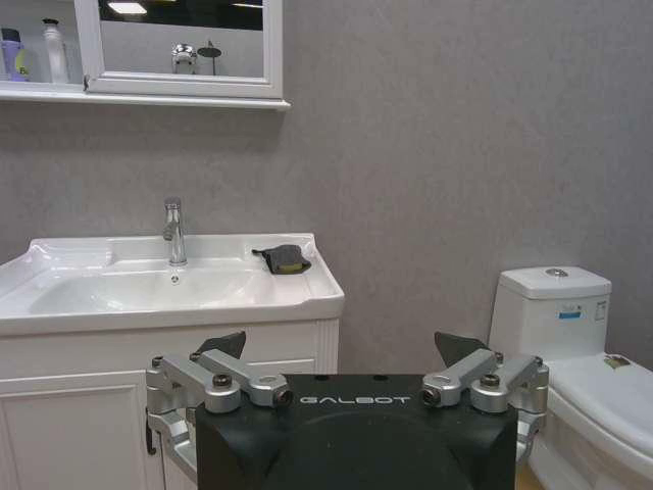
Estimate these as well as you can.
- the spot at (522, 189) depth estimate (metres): 1.35
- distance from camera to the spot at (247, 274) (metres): 1.11
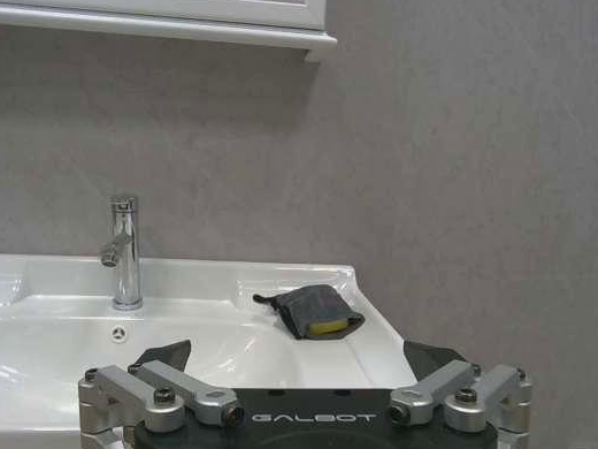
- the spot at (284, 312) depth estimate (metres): 0.70
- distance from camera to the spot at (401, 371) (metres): 0.53
